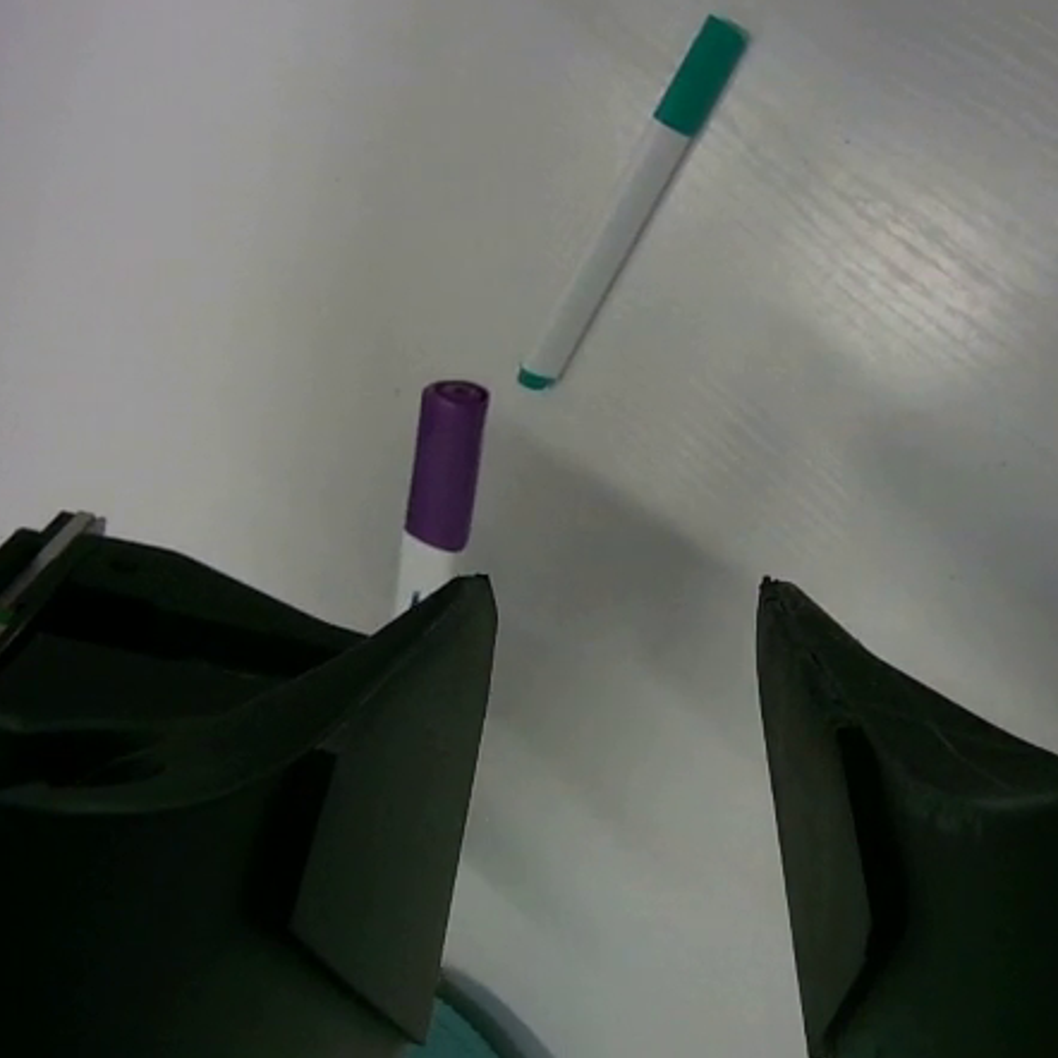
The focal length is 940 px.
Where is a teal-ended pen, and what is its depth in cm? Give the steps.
Position in the image: (712, 58)
Edge pixels: (528, 385), (731, 24)
Span in pixels = √((731 - 528)² + (385 - 24)²) = 414 px
Physical span ≈ 12.4 cm
Depth = focal length × physical span / span in pixels = 940 × 12.4 / 414 = 28.2 cm
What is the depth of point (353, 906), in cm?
8.3
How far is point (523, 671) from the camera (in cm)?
34.2
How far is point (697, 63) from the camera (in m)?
0.26
